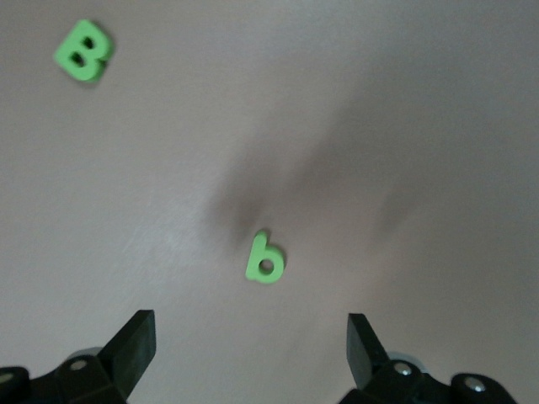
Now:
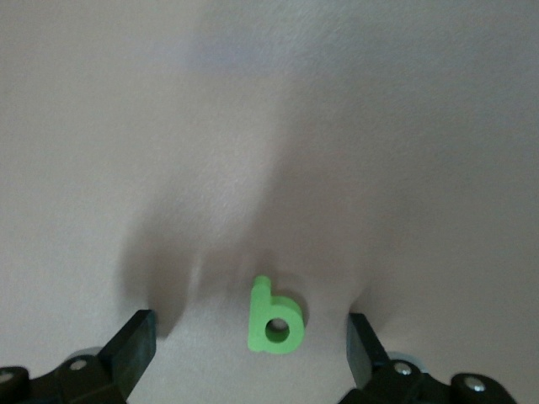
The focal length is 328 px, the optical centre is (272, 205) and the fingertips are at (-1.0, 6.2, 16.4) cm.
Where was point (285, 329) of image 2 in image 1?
[271, 268]
